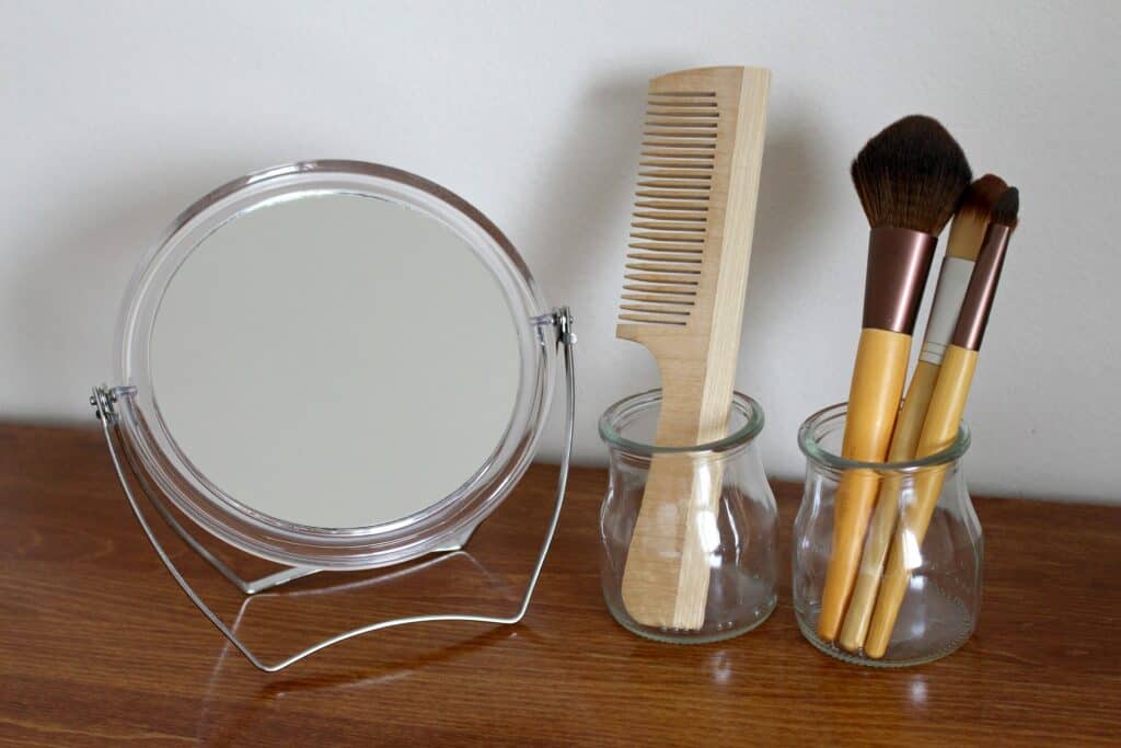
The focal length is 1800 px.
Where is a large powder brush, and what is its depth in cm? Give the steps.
Pixel: (893, 299)
Opposite edges: (831, 641), (921, 115)
Span in the image = √((921 - 831)² + (641 - 115)²) = 534 px
Real span ≈ 17.0 cm
Distance = focal length · real span / span in the image = 1800 · 17.0 / 534 = 57.3 cm
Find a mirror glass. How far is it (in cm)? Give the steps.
Pixel: (334, 361)
Opposite edges: (149, 344), (519, 375)
Span in the image = √((519 - 149)² + (375 - 344)²) = 371 px
Real span ≈ 13.1 cm
Distance = focal length · real span / span in the image = 1800 · 13.1 / 371 = 63.6 cm
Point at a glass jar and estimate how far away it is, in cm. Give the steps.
Pixel: (896, 552)
Opposite edges: (844, 404), (919, 664)
Span in the image = √((919 - 844)² + (664 - 404)²) = 271 px
Real span ≈ 8.7 cm
Distance = focal length · real span / span in the image = 1800 · 8.7 / 271 = 57.8 cm
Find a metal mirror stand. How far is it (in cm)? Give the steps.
Pixel: (295, 573)
Opposite edges: (153, 547), (567, 479)
Span in the image = √((567 - 153)² + (547 - 479)²) = 420 px
Real span ≈ 14.7 cm
Distance = focal length · real span / span in the image = 1800 · 14.7 / 420 = 63.0 cm
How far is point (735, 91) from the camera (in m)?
0.606
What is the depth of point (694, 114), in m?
0.617
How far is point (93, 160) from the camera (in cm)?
71.4
